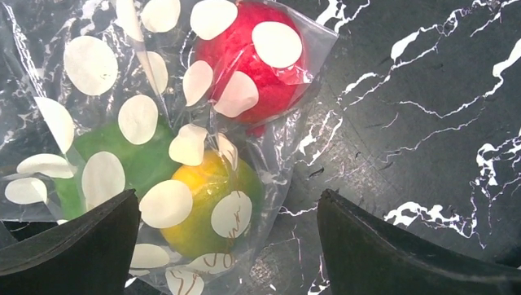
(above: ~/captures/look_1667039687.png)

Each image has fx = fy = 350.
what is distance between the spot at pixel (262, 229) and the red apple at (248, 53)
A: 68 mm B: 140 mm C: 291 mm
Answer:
B: 140 mm
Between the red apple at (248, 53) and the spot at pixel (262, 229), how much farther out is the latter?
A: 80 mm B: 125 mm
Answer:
A: 80 mm
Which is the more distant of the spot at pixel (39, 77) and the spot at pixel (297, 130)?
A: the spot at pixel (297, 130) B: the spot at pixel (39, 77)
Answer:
A: the spot at pixel (297, 130)
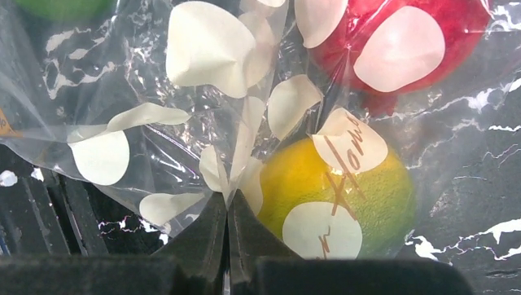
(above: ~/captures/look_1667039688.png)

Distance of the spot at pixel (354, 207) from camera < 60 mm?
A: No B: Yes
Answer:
A: No
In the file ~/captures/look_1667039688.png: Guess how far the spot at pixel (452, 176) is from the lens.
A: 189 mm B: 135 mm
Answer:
A: 189 mm
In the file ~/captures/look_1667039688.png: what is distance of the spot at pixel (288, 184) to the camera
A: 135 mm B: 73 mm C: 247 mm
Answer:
A: 135 mm
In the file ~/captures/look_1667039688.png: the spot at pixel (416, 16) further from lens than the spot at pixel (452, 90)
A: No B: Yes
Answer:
A: No
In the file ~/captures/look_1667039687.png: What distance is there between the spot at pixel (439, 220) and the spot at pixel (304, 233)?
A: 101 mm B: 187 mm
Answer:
A: 101 mm
